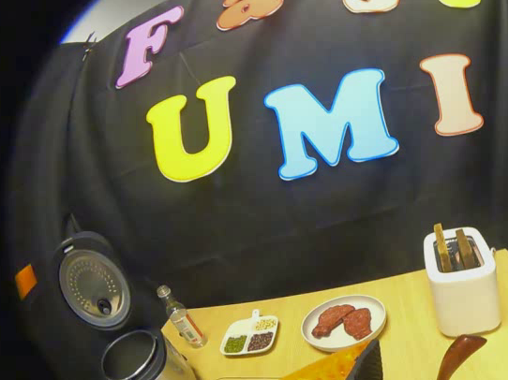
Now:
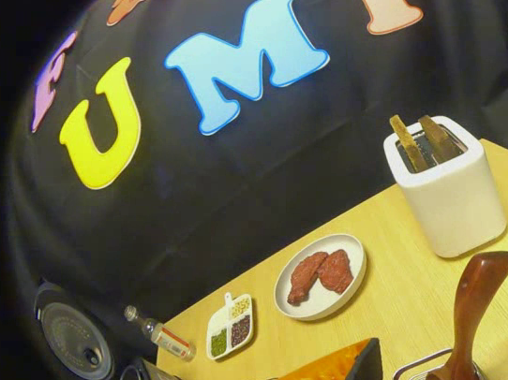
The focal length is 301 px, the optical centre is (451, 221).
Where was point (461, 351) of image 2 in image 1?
out of view
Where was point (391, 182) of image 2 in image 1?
[421, 268]
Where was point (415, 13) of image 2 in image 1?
[477, 120]
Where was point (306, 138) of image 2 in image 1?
[364, 210]
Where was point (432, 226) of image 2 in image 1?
[443, 312]
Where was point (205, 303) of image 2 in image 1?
[232, 309]
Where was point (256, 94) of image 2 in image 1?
[333, 160]
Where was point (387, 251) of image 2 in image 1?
[403, 319]
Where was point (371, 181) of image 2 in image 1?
[406, 262]
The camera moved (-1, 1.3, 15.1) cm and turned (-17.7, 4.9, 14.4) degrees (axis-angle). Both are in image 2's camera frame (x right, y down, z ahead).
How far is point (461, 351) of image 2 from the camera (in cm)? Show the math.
Same point in image 1: out of view, so can't triangulate
Depth by eye ≈ 19.5 cm
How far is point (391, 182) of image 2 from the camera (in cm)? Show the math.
Same point in image 1: (421, 268)
Lens distortion: too large to triangulate
Depth by eye ≈ 84.9 cm
